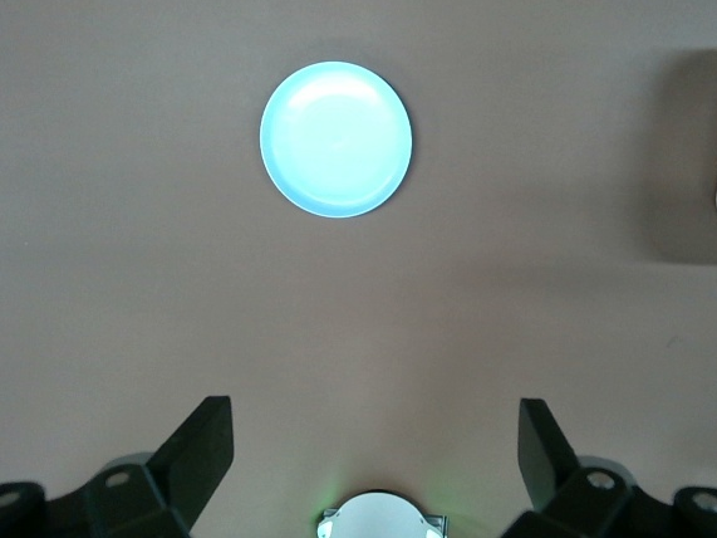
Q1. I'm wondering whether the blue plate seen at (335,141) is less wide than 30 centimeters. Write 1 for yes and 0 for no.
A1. 1

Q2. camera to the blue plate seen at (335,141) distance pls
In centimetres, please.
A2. 59.7 centimeters.

